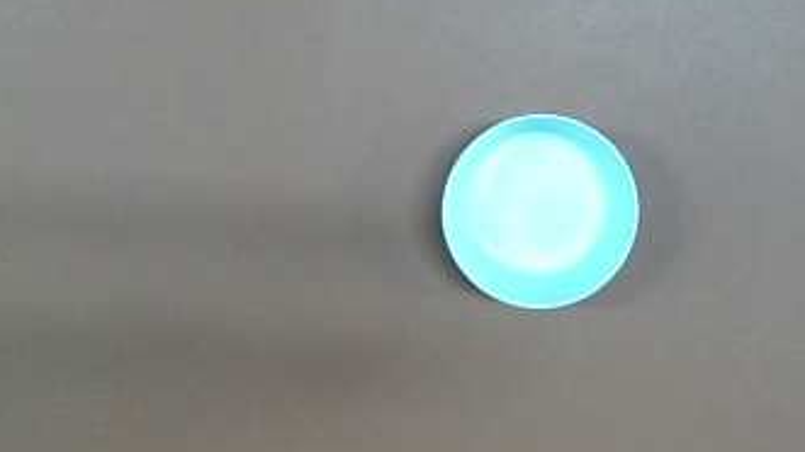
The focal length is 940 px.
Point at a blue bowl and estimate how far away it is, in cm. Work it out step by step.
Location: (538, 193)
Edges: (443, 211), (638, 211)
Apparent size = 638 - 443 = 195 px
Actual size: about 12.1 cm
Depth = focal length * actual size / apparent size = 940 * 12.1 / 195 = 58.3 cm
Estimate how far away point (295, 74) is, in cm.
60.4
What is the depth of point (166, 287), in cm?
63.3
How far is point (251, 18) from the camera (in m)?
0.60
